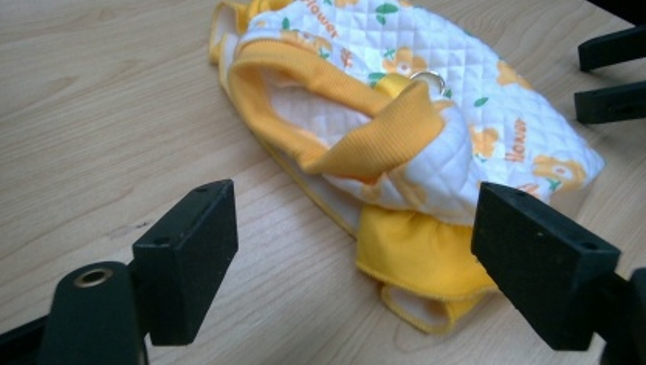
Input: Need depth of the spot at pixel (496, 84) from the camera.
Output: About 19.8 centimetres.
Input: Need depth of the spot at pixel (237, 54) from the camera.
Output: About 16.8 centimetres.
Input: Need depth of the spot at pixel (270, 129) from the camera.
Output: About 16.2 centimetres.
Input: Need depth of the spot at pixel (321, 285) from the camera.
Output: About 14.7 centimetres.
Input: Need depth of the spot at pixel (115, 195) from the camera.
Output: About 15.8 centimetres.
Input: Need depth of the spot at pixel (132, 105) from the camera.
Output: About 19.1 centimetres.
